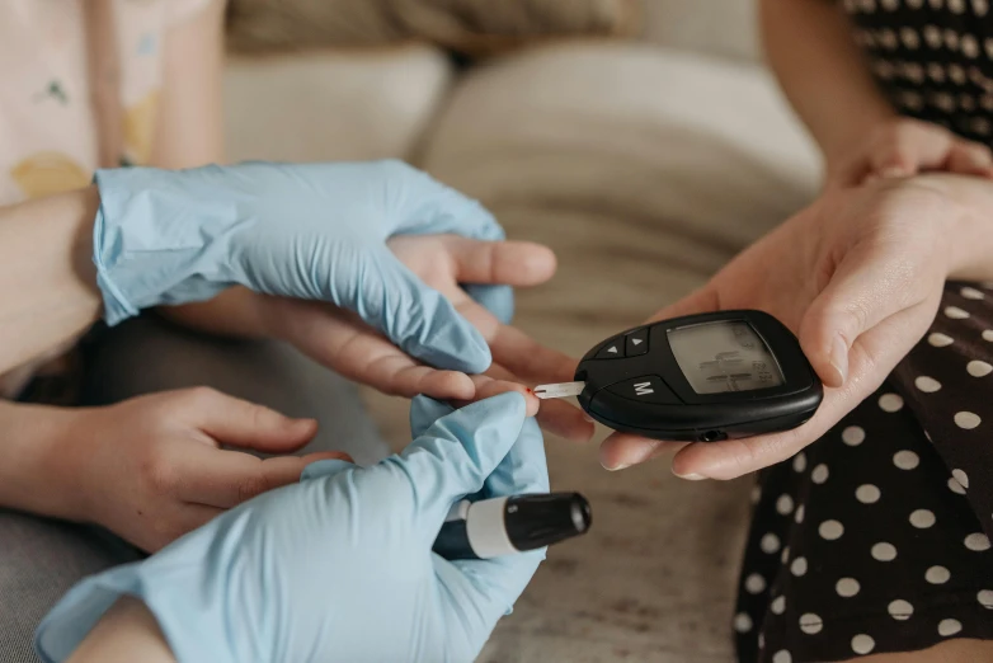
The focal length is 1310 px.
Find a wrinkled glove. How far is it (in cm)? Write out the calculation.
Pixel: (292, 245)
Edges: (98, 219), (509, 291)
Apparent span = sqrt((509 - 98)^2 + (291 - 219)^2) = 417 px
Real span: about 16.5 cm
Depth = focal length * real span / apparent span = 1310 * 16.5 / 417 = 51.8 cm
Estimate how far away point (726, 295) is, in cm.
54.7
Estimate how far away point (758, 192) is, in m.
0.725
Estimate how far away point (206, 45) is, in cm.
64.0
